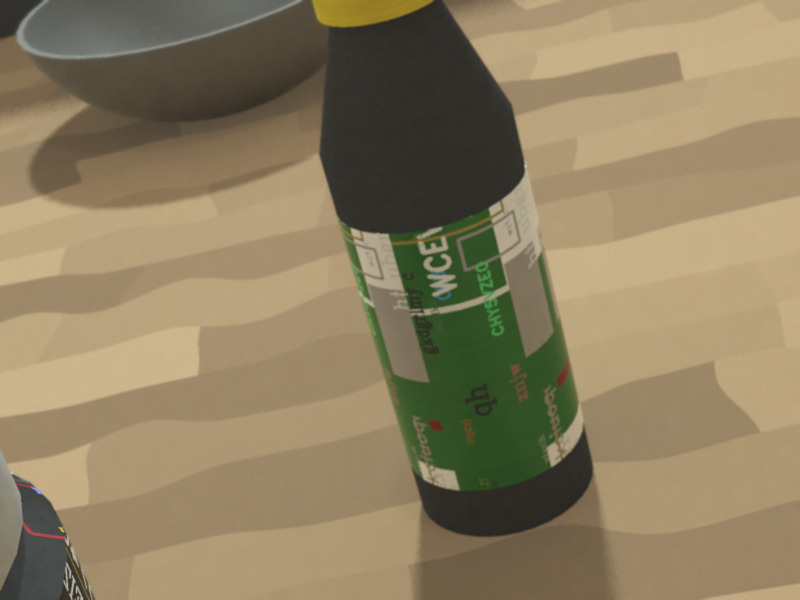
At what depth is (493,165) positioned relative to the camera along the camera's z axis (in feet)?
1.141

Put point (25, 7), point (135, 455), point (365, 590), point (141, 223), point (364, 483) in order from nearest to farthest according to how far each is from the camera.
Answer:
point (365, 590) < point (364, 483) < point (135, 455) < point (141, 223) < point (25, 7)

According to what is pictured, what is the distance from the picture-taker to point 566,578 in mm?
370

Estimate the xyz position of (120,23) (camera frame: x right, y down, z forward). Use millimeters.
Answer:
(-140, -138, 770)

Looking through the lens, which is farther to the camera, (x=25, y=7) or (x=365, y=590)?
(x=25, y=7)

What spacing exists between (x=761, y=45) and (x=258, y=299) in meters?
0.236

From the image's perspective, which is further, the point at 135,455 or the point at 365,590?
the point at 135,455

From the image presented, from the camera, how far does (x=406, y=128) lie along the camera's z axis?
339 millimetres

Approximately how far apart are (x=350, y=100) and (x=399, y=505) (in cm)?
12.2

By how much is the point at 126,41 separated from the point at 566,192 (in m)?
0.306

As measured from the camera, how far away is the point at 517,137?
14.10 inches

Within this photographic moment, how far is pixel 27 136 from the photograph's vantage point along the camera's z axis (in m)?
0.744

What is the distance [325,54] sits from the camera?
680mm

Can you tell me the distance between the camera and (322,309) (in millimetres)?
518

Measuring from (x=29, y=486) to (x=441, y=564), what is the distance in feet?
0.616

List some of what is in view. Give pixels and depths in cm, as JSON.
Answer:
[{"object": "bowl", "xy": [180, 68], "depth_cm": 64.2}]

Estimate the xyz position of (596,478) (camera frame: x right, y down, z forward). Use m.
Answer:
(0.051, 0.046, 0.401)

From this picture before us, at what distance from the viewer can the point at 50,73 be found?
0.674 meters
